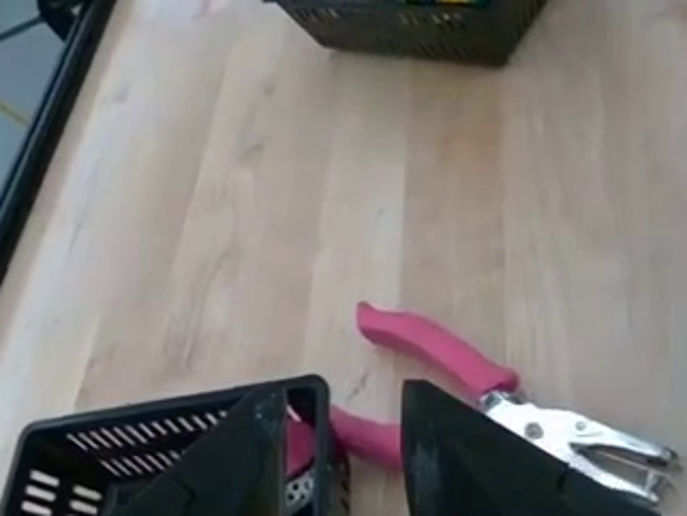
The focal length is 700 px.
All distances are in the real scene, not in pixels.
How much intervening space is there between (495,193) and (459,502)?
263mm

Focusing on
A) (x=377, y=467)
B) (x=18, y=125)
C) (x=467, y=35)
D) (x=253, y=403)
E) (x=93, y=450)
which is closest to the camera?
(x=253, y=403)

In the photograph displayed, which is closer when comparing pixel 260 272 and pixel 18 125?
pixel 260 272

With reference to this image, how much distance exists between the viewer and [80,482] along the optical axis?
315 mm

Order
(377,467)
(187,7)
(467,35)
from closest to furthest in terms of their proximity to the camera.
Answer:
(377,467) → (467,35) → (187,7)

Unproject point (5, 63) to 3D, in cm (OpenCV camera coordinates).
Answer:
(-158.0, -91.1, 311.7)

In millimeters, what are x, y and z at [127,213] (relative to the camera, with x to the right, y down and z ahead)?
(-145, -30, 453)

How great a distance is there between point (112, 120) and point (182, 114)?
77 mm

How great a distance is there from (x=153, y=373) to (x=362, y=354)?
0.122 m

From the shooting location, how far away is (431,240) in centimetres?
33.2

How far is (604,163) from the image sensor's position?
0.315 meters

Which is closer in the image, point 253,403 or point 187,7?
point 253,403

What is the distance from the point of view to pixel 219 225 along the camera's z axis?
404mm

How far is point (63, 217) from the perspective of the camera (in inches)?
19.08

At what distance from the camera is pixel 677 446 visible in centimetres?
24.1

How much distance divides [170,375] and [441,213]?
16.2cm

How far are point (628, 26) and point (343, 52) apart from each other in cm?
16.4

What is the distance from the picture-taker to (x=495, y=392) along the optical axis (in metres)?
0.265

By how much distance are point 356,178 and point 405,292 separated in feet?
0.271

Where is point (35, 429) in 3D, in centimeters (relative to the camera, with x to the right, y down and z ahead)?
(-14.0, 7.8, 29.9)

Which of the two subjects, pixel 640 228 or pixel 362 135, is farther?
pixel 362 135

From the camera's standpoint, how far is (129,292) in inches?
16.03

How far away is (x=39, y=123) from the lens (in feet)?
1.792
